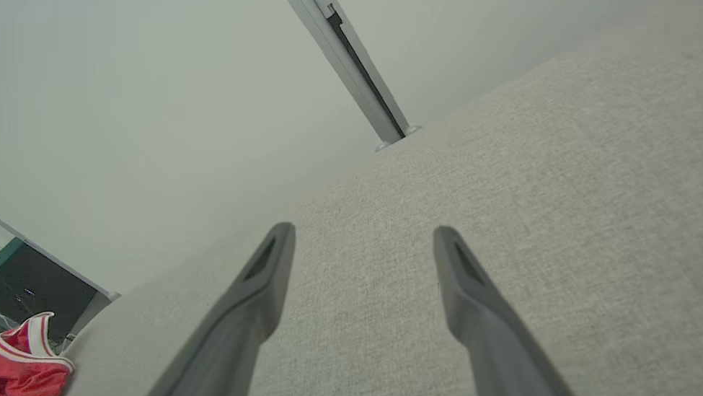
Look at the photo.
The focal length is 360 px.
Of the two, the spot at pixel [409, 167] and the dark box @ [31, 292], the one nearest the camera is the spot at pixel [409, 167].
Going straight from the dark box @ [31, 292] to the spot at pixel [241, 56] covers 196.1 centimetres.
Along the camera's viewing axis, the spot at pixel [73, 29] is 66.0 centimetres out.
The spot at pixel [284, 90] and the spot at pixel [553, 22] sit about 47.8 centimetres from each other.
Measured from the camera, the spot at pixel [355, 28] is 60.8 centimetres away.
